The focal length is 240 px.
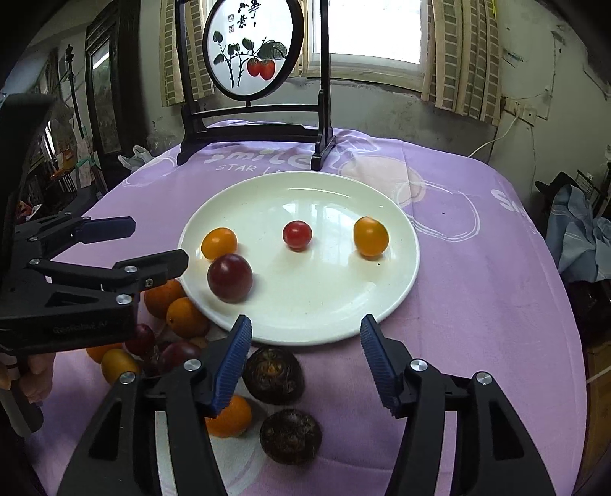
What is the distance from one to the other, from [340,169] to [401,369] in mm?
384

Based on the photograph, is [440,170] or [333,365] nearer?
[333,365]

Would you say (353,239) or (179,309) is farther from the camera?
(353,239)

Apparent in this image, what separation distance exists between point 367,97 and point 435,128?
1.082 feet

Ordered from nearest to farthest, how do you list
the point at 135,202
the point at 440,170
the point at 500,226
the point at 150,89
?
the point at 500,226, the point at 135,202, the point at 440,170, the point at 150,89

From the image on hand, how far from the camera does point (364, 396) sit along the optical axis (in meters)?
0.155

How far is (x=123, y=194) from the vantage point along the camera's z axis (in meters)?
0.379

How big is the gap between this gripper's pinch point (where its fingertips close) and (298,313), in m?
0.075

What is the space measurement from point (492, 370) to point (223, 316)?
0.807 ft

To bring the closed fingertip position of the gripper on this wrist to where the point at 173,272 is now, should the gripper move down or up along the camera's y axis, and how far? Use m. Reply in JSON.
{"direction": "up", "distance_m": 0.028}

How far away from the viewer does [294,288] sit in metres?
0.224

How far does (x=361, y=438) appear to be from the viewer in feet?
0.432

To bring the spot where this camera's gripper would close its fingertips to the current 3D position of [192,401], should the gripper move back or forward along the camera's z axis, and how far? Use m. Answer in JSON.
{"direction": "back", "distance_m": 0.073}

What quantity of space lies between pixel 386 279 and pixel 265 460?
0.640ft

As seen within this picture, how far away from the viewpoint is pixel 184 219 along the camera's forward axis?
0.313m

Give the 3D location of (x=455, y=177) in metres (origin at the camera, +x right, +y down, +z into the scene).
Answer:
(0.290, -0.160, 0.372)

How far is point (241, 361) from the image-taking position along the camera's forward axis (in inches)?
3.90

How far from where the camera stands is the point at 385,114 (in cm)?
85.2

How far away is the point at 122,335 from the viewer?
7.9 cm

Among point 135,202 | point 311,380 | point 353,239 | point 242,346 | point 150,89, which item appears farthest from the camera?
point 150,89

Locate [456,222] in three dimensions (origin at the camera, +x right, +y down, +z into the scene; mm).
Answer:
(215, -54, 287)

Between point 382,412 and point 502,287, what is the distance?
205 mm

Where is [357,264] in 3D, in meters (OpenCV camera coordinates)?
(0.053, 0.004, 0.243)

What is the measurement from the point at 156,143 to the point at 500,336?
175.5 centimetres

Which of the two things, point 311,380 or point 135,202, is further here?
point 135,202

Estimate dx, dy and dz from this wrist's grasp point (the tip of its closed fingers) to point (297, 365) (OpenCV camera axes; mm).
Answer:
(-8, 40, 29)

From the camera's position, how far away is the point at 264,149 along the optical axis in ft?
1.553
